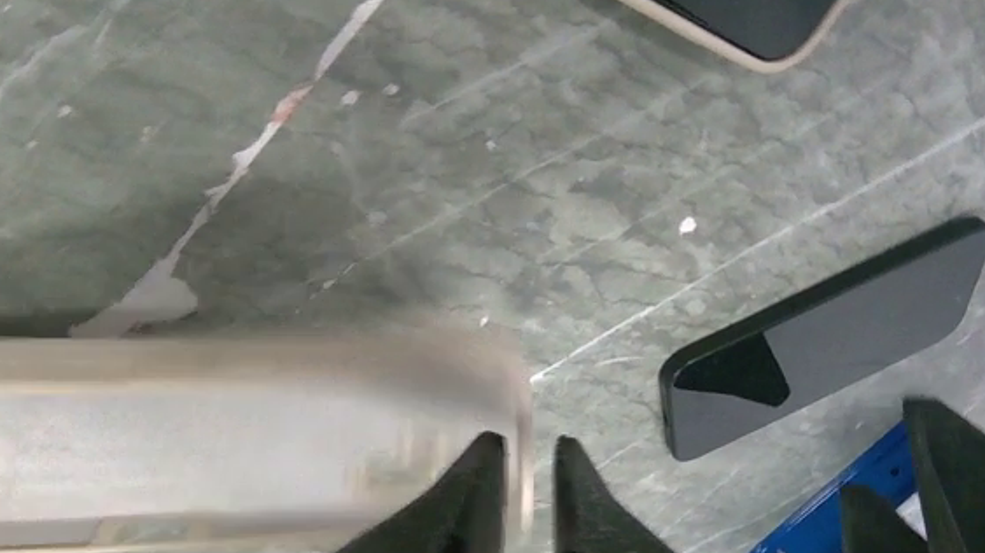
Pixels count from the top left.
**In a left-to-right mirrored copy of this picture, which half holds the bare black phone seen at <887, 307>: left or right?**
left

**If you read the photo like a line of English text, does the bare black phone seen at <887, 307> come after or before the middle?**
after

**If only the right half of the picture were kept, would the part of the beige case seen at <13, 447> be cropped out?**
yes

